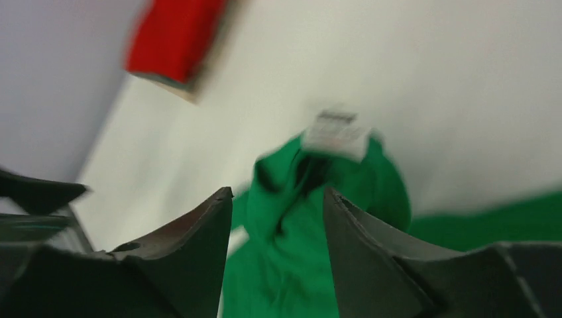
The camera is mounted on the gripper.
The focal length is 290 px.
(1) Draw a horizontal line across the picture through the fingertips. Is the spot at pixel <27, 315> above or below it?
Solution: Below.
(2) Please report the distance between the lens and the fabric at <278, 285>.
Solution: 340 millimeters.
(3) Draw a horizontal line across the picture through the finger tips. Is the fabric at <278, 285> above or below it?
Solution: Below.
